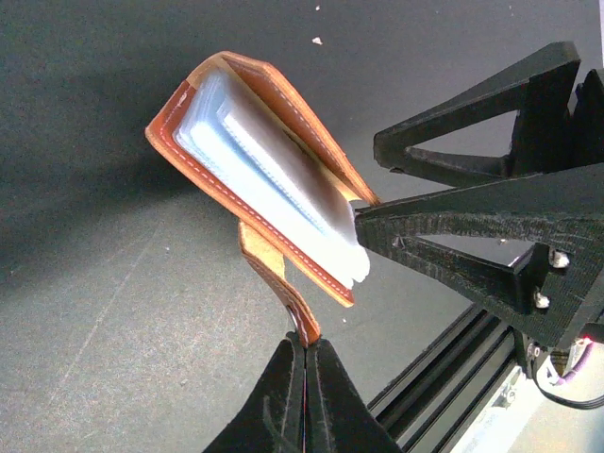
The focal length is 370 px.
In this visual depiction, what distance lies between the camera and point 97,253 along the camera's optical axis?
0.14 metres

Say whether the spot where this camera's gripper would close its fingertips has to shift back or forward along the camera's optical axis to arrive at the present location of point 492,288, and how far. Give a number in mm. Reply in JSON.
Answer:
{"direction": "forward", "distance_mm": 33}

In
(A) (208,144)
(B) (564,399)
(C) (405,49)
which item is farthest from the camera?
(B) (564,399)

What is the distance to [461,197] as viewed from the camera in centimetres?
11.2

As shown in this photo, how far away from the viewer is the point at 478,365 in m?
0.33

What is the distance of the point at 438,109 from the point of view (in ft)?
0.49

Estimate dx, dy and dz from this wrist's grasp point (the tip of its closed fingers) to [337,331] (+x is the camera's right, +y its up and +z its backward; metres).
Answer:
(0.020, -0.029, -0.127)

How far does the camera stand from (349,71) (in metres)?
0.22

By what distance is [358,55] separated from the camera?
22.2 centimetres

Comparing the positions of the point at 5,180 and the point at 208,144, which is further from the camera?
the point at 5,180

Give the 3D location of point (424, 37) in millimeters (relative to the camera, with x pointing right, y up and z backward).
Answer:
(86, 136, -260)

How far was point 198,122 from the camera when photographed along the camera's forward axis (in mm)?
97

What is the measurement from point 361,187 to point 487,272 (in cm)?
5.5

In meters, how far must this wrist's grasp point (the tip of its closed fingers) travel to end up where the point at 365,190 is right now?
0.06

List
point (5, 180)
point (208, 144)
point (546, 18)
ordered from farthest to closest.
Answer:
point (546, 18) > point (5, 180) > point (208, 144)

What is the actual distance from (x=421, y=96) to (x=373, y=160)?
0.227ft

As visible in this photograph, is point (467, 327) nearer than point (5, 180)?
No

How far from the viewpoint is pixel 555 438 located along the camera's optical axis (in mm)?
446

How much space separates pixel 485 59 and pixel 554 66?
214mm

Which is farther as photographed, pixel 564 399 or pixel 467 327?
pixel 564 399

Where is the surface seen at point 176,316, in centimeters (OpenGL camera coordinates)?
(-5.6, -3.9, -16.4)

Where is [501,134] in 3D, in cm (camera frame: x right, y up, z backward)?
(18.1, 8.6, -33.4)

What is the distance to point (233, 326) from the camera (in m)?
0.18

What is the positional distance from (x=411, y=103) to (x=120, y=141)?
190mm

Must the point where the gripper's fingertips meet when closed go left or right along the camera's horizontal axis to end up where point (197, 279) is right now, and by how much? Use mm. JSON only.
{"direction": "left", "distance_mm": 49}

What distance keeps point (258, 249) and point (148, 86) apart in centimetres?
8.9

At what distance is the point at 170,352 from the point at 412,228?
0.382ft
